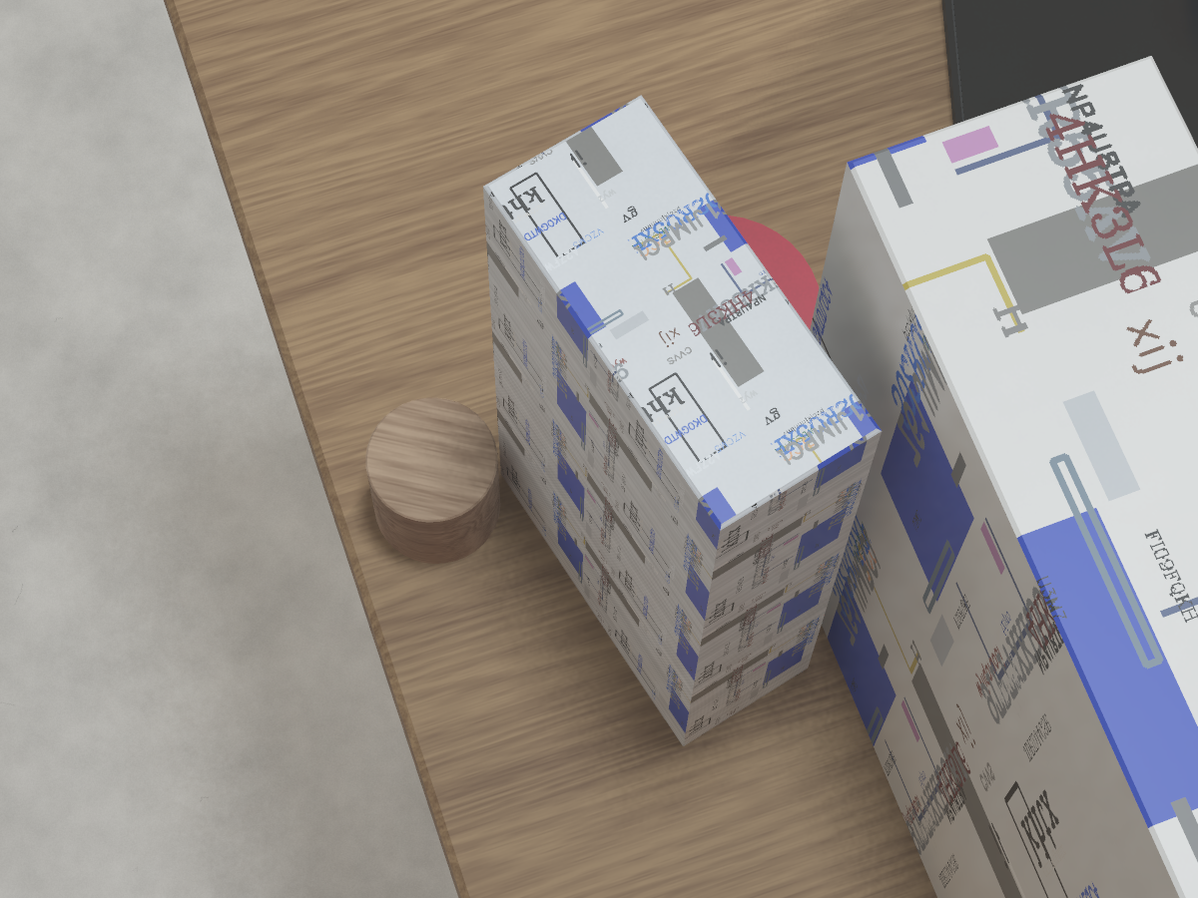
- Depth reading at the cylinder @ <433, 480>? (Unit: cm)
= 70.4
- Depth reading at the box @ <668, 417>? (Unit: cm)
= 55.7
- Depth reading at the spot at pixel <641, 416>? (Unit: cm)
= 55.8
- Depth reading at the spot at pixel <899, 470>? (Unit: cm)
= 58.9
